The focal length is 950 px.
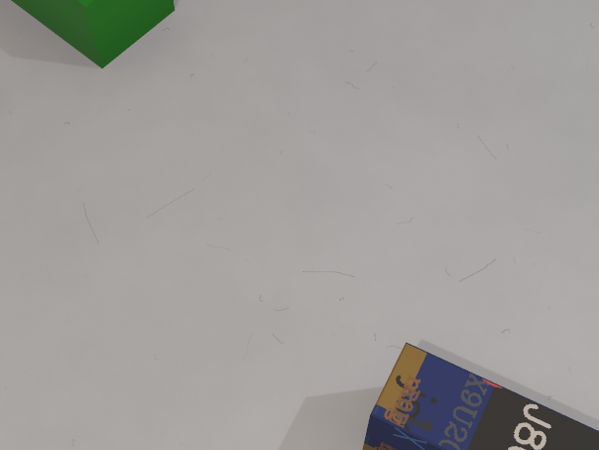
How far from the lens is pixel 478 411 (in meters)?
0.356

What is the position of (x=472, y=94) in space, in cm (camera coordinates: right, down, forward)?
(9.0, -6.7, 49.2)

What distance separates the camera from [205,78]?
496 millimetres

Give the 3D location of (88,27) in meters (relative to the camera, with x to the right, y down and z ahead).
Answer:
(-0.105, -0.098, 0.473)

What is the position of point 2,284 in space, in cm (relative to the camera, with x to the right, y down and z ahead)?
(-13.7, 2.7, 43.5)

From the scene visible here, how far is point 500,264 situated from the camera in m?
0.442

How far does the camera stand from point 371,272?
0.439 metres

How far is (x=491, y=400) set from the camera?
358 millimetres

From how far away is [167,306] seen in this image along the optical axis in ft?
1.410

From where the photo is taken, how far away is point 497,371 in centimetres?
41.5

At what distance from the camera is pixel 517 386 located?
0.411 meters

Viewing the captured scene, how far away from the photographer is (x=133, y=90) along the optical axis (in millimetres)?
491
